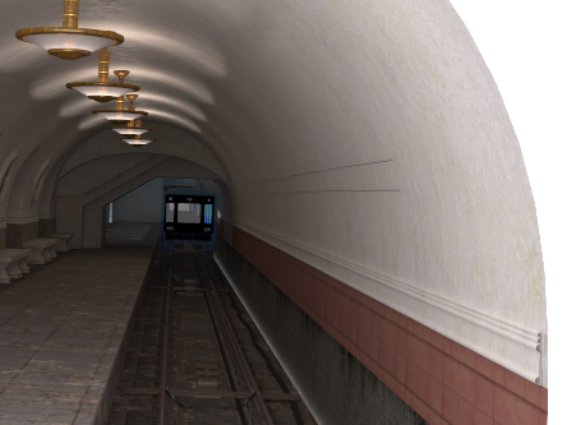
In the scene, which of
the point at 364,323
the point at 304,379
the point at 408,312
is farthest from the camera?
the point at 304,379

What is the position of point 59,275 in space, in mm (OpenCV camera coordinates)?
(-4854, 1368, 24294)

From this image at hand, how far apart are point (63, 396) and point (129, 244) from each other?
3029 cm

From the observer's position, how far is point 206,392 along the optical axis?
52.7 feet

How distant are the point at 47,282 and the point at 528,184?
17497mm

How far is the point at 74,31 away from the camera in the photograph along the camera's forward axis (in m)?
9.77

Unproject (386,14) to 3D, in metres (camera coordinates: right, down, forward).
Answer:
(0.61, -1.19, 6.87)

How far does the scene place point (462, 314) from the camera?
727cm

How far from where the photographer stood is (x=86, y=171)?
34942mm

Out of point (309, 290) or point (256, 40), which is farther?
point (309, 290)

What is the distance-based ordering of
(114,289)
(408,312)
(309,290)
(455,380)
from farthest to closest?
1. (114,289)
2. (309,290)
3. (408,312)
4. (455,380)

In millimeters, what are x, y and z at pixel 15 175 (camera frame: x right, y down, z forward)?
(-6543, -901, 27258)

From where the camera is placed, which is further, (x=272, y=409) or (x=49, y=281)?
(x=49, y=281)

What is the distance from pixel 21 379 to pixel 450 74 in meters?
6.09

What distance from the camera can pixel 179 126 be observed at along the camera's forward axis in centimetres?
3280

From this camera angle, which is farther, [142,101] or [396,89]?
[142,101]

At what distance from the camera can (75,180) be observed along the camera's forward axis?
3492 cm

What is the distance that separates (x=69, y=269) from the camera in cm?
2600

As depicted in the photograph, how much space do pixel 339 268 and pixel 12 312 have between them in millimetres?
6175

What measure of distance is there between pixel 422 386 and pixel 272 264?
12.6 meters

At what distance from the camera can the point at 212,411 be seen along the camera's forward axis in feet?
51.8

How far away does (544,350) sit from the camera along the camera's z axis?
5.80 m

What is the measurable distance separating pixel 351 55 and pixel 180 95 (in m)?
14.2
